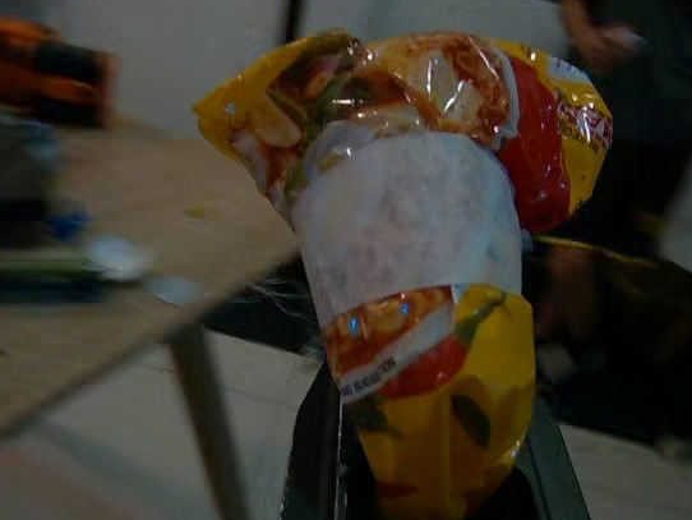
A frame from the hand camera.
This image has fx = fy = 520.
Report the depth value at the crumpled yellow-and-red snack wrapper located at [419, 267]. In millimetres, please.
Maybe 62 mm.
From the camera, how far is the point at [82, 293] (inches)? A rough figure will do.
It's 13 in away.
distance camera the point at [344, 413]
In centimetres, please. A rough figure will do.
It's roughly 7 cm from the lens.
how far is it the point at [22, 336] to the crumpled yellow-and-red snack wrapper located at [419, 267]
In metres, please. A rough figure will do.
0.30 m
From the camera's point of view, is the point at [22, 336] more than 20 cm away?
Yes.
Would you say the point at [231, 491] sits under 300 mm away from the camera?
No.
